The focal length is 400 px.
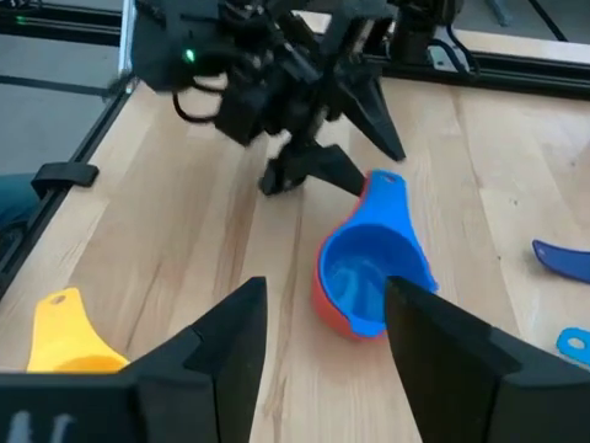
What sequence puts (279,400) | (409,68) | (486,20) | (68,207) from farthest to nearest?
(486,20)
(409,68)
(68,207)
(279,400)

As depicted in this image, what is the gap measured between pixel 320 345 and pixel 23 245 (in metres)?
0.270

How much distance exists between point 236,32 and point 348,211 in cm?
19.0

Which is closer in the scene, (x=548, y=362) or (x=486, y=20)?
(x=548, y=362)

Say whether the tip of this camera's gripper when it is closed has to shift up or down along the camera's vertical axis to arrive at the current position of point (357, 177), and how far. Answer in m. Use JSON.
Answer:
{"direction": "up", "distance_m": 0.056}

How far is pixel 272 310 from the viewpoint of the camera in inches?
12.60

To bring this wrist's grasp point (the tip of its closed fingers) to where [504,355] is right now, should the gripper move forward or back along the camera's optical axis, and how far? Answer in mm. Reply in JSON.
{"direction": "back", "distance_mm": 46}

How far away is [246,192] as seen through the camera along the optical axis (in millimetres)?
401

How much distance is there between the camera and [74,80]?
6.234 feet

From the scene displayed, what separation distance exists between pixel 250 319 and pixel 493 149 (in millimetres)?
479

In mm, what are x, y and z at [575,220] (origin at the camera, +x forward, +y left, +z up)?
(412, -288, 1)

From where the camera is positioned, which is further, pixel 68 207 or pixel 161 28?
pixel 68 207

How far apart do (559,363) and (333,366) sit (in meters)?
0.249

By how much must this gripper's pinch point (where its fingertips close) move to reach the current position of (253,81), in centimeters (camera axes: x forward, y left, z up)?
(17.8, 3.8, 12.0)

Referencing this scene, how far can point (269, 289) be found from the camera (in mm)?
332

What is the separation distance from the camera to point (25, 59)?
199.7 centimetres

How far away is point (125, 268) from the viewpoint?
333 millimetres

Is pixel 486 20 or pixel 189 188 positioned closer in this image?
pixel 189 188

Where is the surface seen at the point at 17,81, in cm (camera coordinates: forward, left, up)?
(185.9, 133.4, 67.1)

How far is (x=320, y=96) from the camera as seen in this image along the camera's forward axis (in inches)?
12.22

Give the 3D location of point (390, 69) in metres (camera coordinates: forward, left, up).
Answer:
(0.557, -0.132, 0.212)

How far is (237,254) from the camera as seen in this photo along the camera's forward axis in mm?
353

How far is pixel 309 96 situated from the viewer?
1.038ft

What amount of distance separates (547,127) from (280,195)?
1.212 ft

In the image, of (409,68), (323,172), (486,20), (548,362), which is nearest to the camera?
(548,362)

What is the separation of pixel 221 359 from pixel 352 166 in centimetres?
30.0

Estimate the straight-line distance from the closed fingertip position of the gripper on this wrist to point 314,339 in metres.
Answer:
0.211
